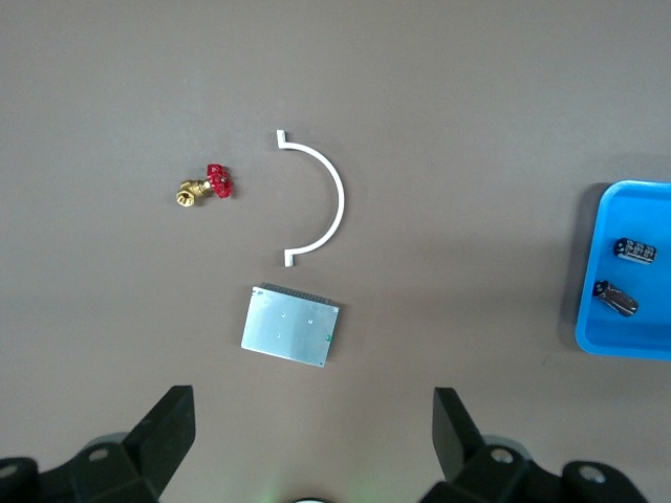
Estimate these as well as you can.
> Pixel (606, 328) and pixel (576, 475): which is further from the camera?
pixel (606, 328)
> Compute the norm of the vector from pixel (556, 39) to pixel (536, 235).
279 mm
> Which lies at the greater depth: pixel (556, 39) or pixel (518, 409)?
pixel (518, 409)
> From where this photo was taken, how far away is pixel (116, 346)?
655 mm
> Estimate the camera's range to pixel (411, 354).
650 mm
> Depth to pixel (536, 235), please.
615 mm
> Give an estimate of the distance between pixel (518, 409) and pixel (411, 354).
202 mm
